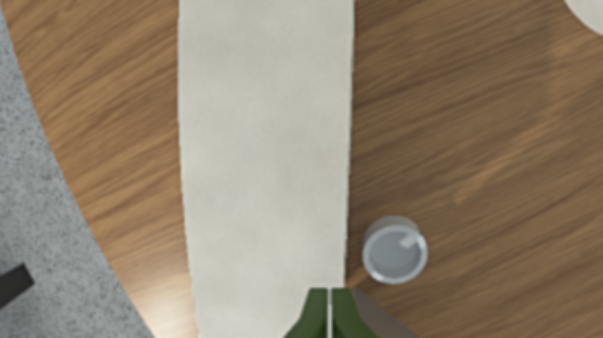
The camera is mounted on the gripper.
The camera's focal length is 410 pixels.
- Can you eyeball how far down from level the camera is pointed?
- 75 deg
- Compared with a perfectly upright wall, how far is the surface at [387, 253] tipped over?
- 90 deg
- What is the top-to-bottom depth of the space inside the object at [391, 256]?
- 0.014 m
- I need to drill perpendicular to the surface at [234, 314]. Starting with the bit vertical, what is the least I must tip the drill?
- 0 deg
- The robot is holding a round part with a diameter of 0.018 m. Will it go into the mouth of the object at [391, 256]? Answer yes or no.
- yes
